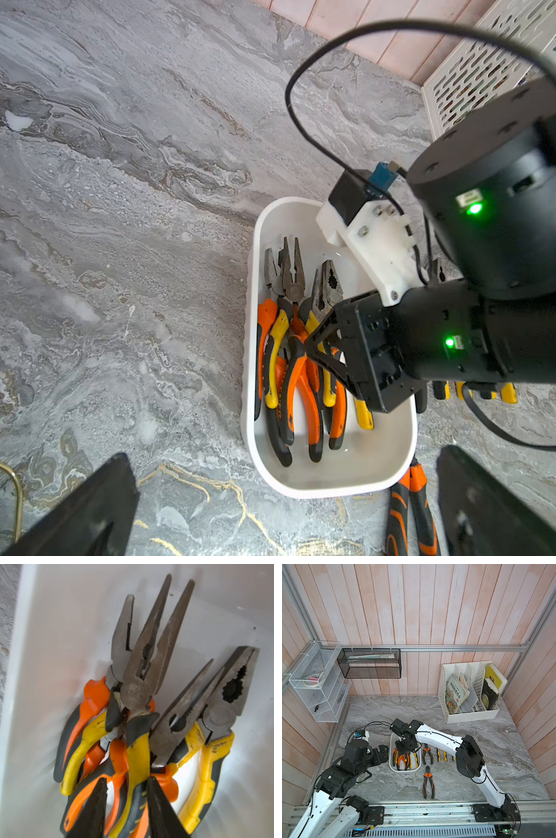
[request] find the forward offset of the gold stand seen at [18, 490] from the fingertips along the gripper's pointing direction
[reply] roughly 7.4 centimeters
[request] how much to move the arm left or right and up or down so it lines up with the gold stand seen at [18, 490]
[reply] left: 19.1 centimeters, then down: 13.5 centimeters
